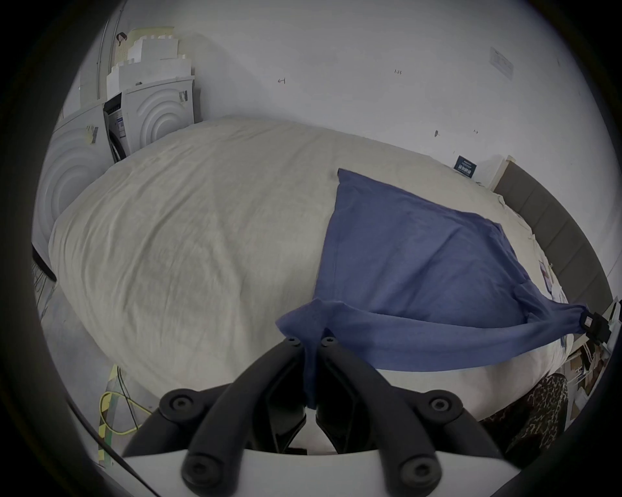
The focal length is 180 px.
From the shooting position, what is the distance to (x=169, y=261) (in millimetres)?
202

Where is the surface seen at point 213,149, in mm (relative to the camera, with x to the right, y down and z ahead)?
(-302, -305, 458)

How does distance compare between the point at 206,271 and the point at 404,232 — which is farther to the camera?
the point at 404,232

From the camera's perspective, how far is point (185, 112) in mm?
768

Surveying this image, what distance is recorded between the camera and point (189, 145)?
0.484m

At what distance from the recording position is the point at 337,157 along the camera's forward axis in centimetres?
50.0

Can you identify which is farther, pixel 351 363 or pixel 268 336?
pixel 268 336

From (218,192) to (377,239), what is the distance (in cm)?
30.1

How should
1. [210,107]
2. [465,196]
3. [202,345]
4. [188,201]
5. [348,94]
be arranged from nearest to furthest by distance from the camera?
1. [202,345]
2. [188,201]
3. [465,196]
4. [348,94]
5. [210,107]

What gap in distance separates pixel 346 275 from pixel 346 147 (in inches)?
22.71

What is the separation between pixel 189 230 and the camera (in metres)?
0.242

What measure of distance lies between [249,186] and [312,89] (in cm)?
93.2

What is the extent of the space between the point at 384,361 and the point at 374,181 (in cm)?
39.0

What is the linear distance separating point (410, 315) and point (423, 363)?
6.5 cm

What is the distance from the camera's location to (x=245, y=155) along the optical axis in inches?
17.19

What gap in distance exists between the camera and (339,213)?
12.29 inches

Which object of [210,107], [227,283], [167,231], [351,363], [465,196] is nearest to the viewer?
[351,363]

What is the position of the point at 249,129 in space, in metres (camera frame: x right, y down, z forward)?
(-0.271, -0.523, 0.661)

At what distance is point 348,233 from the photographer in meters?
0.281

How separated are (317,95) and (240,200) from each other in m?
0.969

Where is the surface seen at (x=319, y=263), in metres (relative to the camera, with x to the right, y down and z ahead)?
(0.011, 0.019, 0.239)

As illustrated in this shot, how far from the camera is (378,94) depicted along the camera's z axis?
746 millimetres

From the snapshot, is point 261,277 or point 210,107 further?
point 210,107
